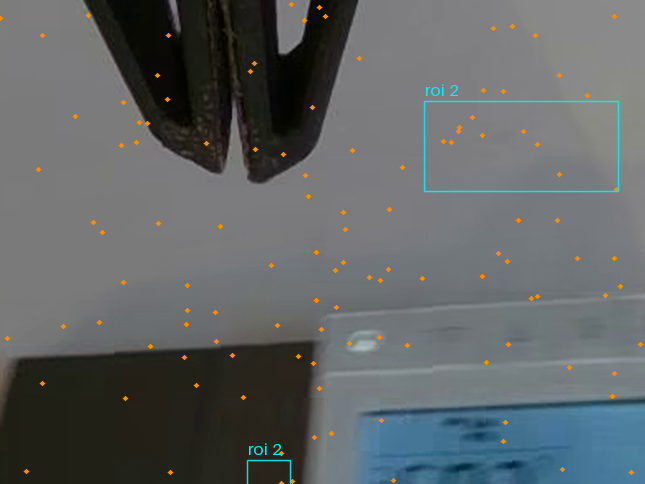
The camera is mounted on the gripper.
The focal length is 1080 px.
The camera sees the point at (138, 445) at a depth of 25.8 cm.
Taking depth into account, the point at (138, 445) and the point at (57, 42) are 15.7 cm apart.
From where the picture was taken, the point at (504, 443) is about 23.0 cm away.
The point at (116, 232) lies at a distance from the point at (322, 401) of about 9.2 cm.
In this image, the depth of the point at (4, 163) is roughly 33.1 cm.
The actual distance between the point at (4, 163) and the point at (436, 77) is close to 13.5 cm.
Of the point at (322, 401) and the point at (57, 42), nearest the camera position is the point at (322, 401).
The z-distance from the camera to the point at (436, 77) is 30.4 cm.
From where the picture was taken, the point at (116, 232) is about 30.5 cm away.
